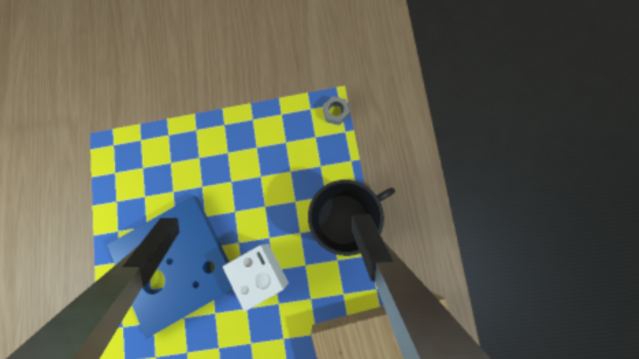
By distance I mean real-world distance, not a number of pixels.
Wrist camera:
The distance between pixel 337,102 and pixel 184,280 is 36 cm.
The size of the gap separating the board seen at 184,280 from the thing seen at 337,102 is 24 cm.
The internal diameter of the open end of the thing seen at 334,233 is 9 cm.
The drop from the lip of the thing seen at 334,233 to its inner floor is 8 cm.
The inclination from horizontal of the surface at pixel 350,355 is 0 deg.
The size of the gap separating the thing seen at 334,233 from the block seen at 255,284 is 7 cm.
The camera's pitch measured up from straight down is 9 deg.
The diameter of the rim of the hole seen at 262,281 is 2 cm.
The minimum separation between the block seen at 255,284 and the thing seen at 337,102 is 21 cm.
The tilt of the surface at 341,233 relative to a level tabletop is 0 deg.
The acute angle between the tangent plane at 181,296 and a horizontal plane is 0 deg.
